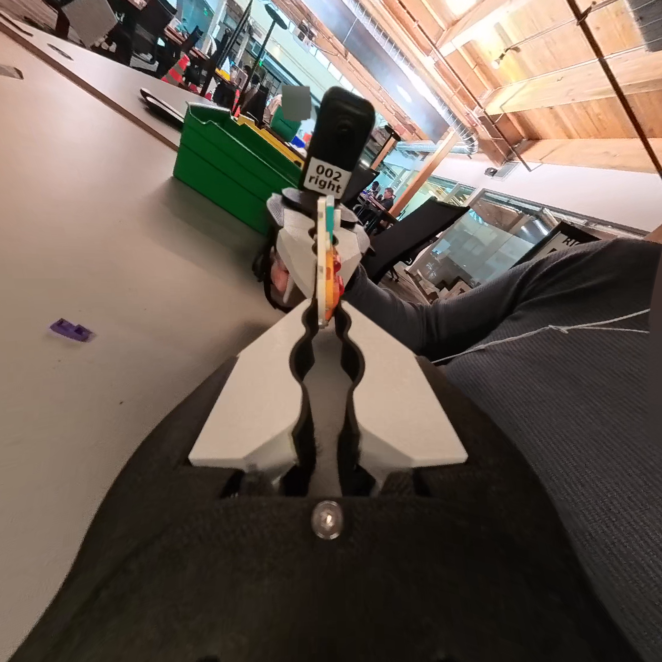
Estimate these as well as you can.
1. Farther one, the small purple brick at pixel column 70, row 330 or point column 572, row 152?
point column 572, row 152
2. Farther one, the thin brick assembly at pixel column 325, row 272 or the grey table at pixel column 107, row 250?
the grey table
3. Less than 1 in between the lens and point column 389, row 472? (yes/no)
no
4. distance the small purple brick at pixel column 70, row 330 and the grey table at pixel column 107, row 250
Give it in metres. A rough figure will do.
approximately 0.10 m
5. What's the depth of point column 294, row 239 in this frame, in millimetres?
approximately 186 mm
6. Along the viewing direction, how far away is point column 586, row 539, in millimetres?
approximately 165 mm
